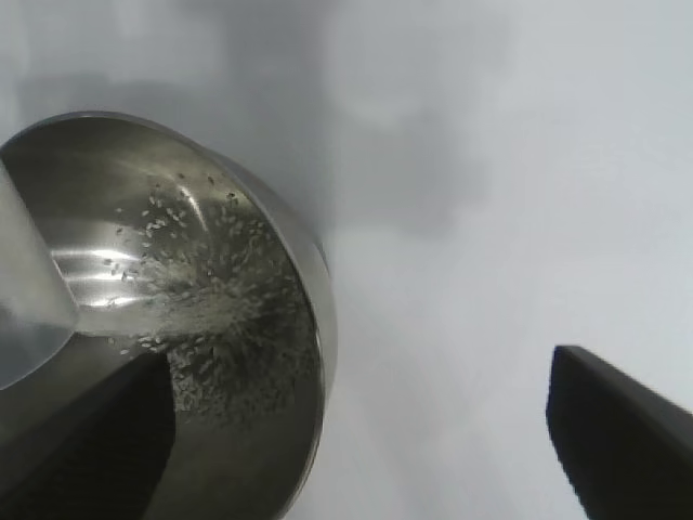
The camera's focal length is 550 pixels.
Operator: Report the point-to-point distance between the bowl at (218, 217) and the point at (88, 221).
Robot: approx. 71 mm
Operator: Report the point-to-point distance between the point at (609, 100) and the point at (209, 56).
Robot: approx. 212 mm
Operator: Report the point-to-point distance between the point at (371, 495) and the point at (603, 385).
Robot: approx. 244 mm
Operator: Report the point-to-point distance between the point at (204, 498) and the point at (620, 132).
Robot: approx. 268 mm
